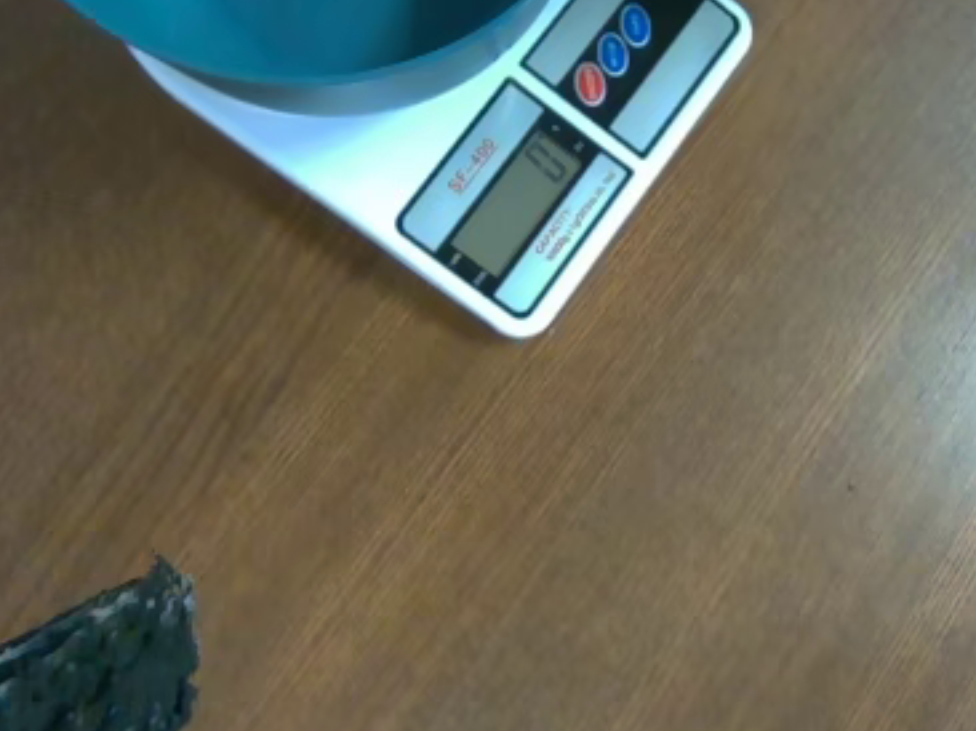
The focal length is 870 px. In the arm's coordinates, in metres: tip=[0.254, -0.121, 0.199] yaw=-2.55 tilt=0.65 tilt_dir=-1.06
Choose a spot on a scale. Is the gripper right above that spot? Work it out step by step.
Scale: at (492, 180)
Going straight down, the gripper lands at: (566, 540)
Gap right in the image ≈ -0.028 m
Gap up in the image ≈ 0.123 m
Image right, in the arm's axes = (cos(yaw), sin(yaw)) = (cos(-2.55), sin(-2.55)) = (-0.830, -0.558)
Image up, in the arm's axes = (-sin(yaw), cos(yaw)) = (0.558, -0.830)
Move = gap right × image right + gap up × image up = -0.028 × (-0.830, -0.558) + 0.123 × (0.558, -0.830) = (0.092, -0.086) m
Target = tip + move = (0.254, -0.121) + (0.092, -0.086) = (0.346, -0.207) m
Length of the move = √(0.092² + (-0.086)²) = 0.126 m
Lined up (within 0.02 m)? 0.126 ≥ 0.02, so no
